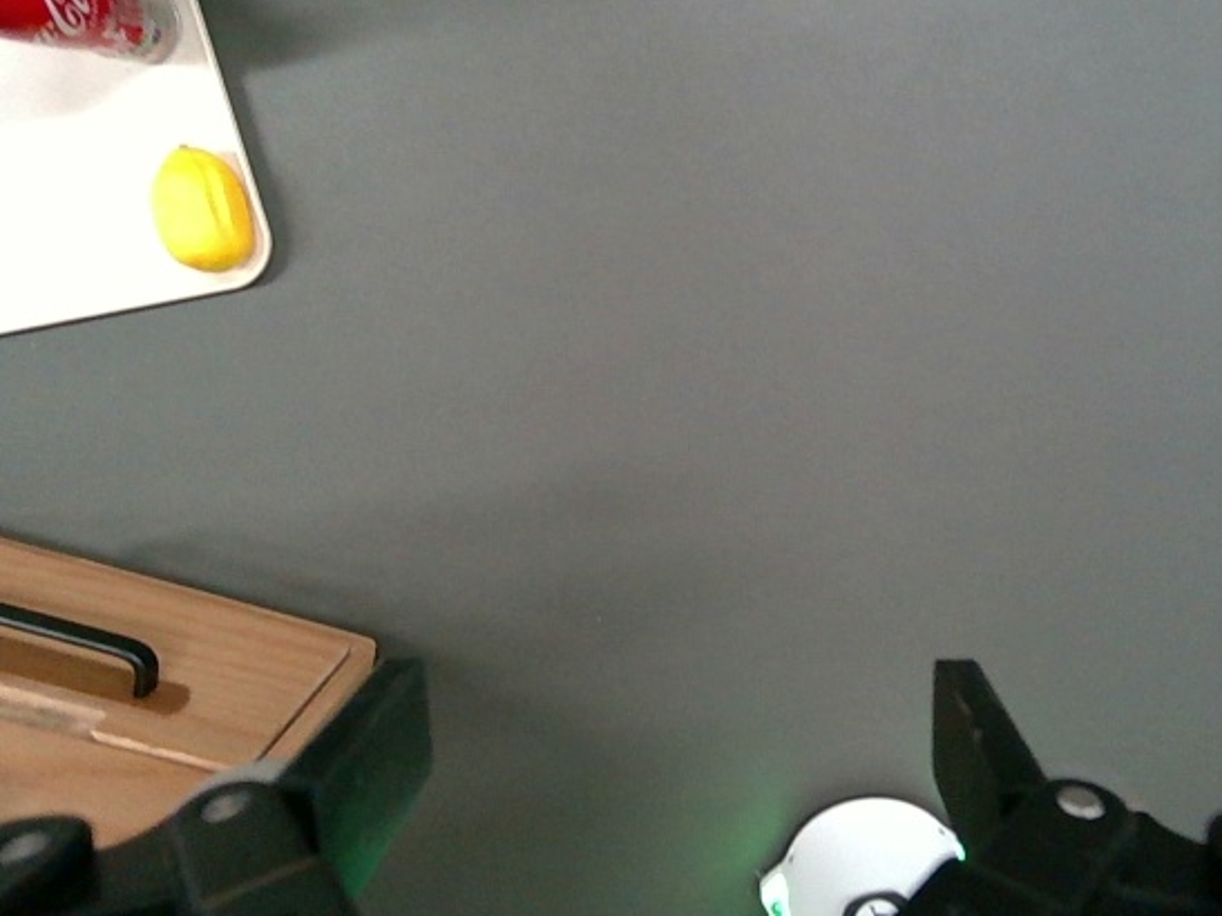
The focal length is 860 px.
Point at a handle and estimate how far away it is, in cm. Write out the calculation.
Position in the image: (137, 653)
Edges: (17, 606), (158, 679)
Span in pixels = sqrt((158 - 17)^2 + (679 - 606)^2) = 159 px
Physical span: about 10.6 cm
Depth = focal length * physical span / span in pixels = 860 * 10.6 / 159 = 57.3 cm
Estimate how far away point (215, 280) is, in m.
0.605
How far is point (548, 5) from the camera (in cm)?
57.0
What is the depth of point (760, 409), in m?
0.636
